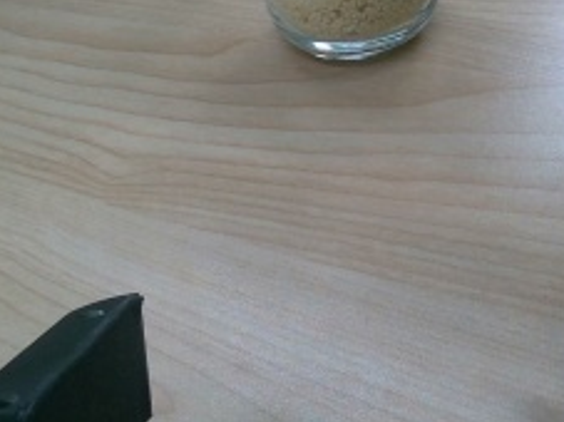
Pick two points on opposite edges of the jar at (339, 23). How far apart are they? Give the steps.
Actual span ≈ 4.9 cm
Opposite edges: (277, 23), (426, 23)
Apparent span = 426 - 277 = 149 px
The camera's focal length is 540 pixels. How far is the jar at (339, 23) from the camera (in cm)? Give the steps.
Depth = focal length × actual span / apparent span = 540 × 4.9 / 149 = 17.8 cm
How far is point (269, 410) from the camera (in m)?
0.121
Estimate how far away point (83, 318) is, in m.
0.082
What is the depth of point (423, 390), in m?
0.119
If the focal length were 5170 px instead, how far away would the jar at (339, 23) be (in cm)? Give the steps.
Depth = focal length × actual span / apparent span = 5170 × 4.9 / 149 = 170.0 cm
